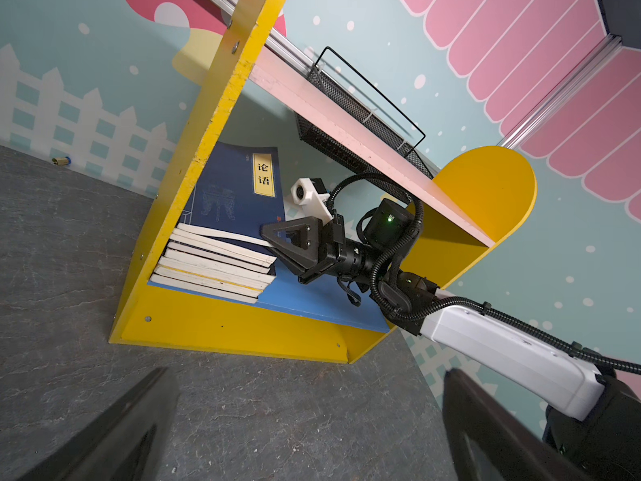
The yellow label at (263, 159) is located 39.1 centimetres from the end effector's fingertips.
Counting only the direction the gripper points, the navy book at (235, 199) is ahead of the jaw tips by 28.0 centimetres.
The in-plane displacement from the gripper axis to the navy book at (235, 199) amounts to 9.1 centimetres left and 4.1 centimetres down.
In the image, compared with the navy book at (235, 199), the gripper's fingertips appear lower.
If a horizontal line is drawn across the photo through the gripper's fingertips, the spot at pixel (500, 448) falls below it.
